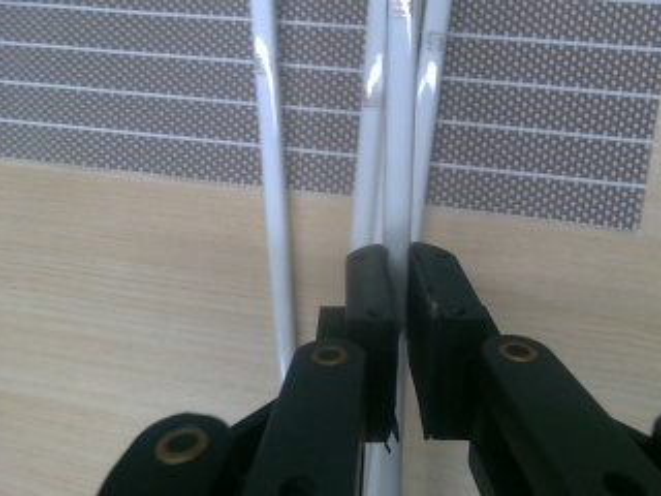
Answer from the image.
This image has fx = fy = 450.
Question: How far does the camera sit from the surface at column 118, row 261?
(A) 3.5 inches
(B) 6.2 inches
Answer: B

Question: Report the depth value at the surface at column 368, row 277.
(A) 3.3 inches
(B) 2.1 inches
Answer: A

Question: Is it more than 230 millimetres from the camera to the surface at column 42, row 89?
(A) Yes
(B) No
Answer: B

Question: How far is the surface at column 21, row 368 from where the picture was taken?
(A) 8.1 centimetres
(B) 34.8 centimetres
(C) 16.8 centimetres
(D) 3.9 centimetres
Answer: C

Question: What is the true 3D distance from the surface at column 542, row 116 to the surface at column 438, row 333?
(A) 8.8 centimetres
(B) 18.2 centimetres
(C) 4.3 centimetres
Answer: A

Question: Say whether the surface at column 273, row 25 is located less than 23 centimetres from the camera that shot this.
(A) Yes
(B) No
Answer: A

